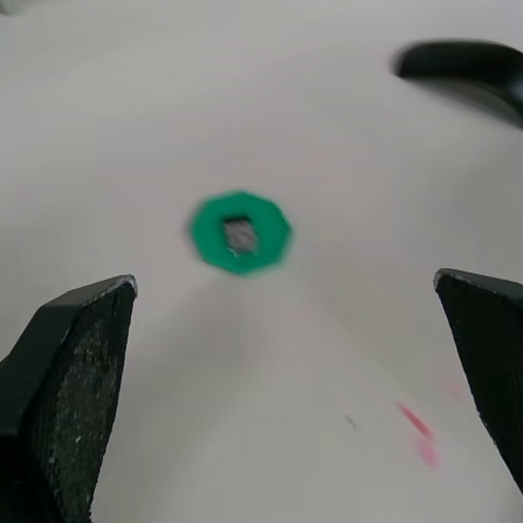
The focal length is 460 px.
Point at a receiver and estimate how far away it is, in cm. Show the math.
Position in the image: (239, 234)
Endpoints: (197, 248), (285, 216)
Apparent size = sqrt((285 - 197)^2 + (248 - 216)^2) = 94 px
Real size: about 4.8 cm
Depth = focal length * real size / apparent size = 460 * 4.8 / 94 = 23.5 cm
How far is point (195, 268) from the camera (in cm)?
20.7
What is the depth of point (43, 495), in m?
0.059
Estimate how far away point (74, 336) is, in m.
0.069
